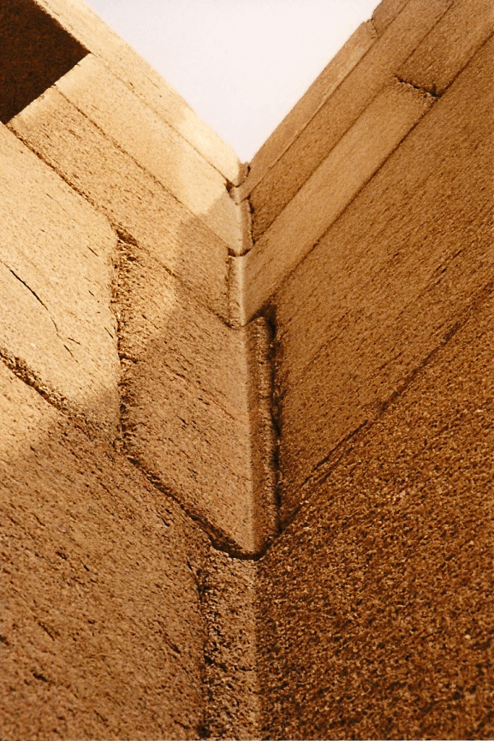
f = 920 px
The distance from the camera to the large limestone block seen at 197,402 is four hundred fifty-one centimetres.
